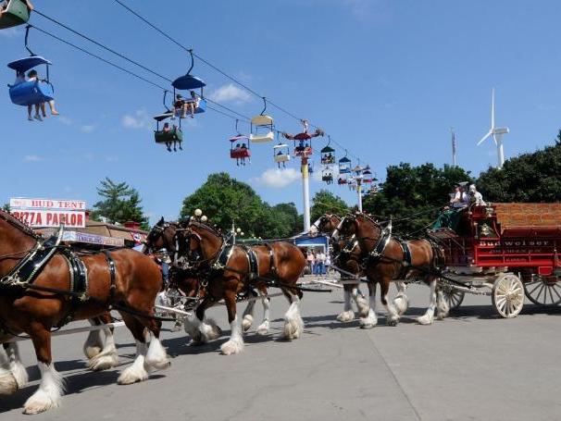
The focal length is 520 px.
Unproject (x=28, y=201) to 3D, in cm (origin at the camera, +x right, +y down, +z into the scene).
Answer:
(-1122, -41, 2328)

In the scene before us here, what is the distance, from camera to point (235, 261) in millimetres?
9250

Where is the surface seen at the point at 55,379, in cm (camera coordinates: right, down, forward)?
(-248, 186, 575)

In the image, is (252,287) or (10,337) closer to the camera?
(10,337)

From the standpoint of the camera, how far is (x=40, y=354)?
18.7 ft

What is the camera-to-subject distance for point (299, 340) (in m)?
9.59

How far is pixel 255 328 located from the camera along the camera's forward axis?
11711 mm

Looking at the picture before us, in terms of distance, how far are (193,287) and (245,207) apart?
60.8m

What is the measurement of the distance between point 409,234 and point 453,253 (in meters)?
1.28

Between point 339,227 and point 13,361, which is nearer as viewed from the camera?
point 13,361

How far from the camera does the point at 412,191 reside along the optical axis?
47.0 m

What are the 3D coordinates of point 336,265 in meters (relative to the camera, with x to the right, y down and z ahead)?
(1.38, 1.35, 12.94)

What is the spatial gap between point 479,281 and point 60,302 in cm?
892

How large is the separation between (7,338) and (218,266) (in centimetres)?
344

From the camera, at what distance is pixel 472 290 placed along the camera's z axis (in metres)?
11.6

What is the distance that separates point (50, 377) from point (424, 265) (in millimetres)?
8053

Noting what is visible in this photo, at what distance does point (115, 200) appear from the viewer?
6569 centimetres

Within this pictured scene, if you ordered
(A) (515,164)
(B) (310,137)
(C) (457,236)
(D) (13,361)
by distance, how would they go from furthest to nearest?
(A) (515,164), (B) (310,137), (C) (457,236), (D) (13,361)

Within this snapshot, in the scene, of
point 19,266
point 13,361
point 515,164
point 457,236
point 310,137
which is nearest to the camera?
point 19,266

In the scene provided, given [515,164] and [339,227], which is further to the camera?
[515,164]

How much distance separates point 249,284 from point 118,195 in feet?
197

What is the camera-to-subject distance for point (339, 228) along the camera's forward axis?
11102mm

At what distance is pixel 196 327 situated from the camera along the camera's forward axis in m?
9.31
